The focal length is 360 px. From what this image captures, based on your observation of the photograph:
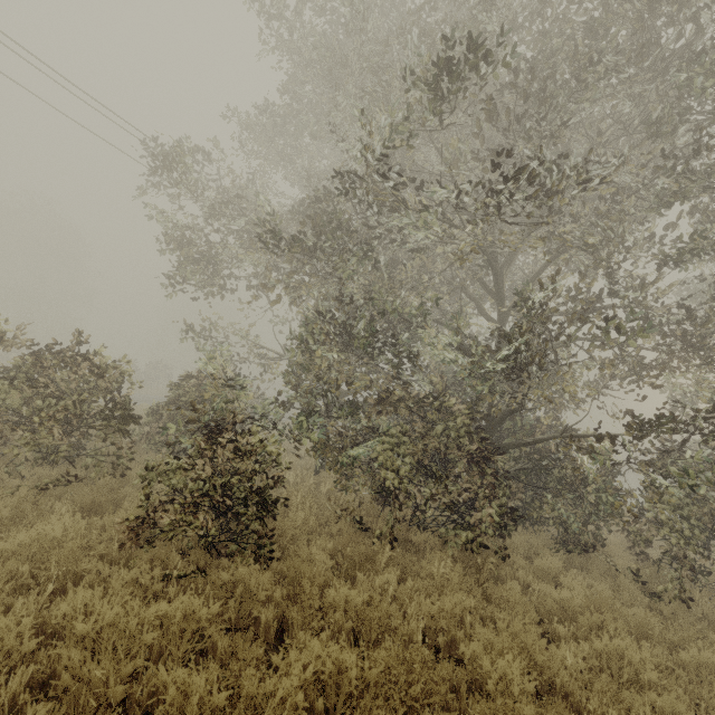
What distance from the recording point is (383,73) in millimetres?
8133

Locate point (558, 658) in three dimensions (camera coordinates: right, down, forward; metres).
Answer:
(2.50, 3.76, 4.46)

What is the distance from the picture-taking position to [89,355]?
281 inches

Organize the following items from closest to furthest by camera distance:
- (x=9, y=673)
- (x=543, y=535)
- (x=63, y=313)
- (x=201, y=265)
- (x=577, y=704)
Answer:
(x=9, y=673)
(x=577, y=704)
(x=543, y=535)
(x=201, y=265)
(x=63, y=313)

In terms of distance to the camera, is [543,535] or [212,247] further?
[212,247]

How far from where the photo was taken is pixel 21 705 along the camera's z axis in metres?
2.76

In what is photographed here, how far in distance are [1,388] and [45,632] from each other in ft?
16.5

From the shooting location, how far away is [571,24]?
5789 millimetres

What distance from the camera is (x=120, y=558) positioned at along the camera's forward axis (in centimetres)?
492

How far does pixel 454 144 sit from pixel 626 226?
3.05m

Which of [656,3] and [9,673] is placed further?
[656,3]

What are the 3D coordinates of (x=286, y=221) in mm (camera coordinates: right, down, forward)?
(-2387, -4568, 12031)

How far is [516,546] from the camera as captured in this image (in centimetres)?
841

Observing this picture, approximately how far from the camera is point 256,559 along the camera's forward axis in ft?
17.1

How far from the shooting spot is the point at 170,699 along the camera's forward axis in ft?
8.98

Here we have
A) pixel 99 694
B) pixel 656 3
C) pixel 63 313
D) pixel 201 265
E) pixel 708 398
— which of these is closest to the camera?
pixel 99 694

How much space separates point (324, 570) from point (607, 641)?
4.05 m

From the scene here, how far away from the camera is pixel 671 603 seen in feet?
21.2

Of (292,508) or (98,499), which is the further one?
(292,508)

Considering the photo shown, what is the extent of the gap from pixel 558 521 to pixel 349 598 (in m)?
6.80

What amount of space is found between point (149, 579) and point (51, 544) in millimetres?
1603

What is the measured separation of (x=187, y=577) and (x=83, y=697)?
215cm
